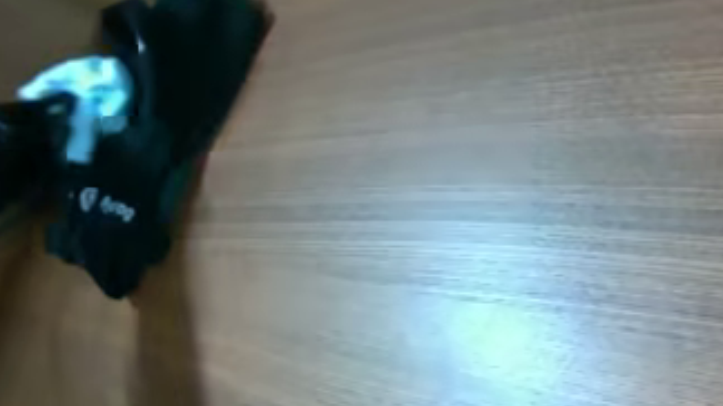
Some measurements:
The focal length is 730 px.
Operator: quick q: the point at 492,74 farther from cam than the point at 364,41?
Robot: nope
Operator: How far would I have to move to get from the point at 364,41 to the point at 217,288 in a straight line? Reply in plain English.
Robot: The point at 364,41 and the point at 217,288 sit about 230 millimetres from each other.
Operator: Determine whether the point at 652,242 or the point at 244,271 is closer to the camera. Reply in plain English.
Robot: Between the point at 652,242 and the point at 244,271, the one closer to the camera is the point at 652,242.
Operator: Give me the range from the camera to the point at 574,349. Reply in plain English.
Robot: The depth of the point at 574,349 is 371 millimetres.
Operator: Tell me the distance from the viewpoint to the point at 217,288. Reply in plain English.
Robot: Looking through the camera, the point at 217,288 is about 589 millimetres away.
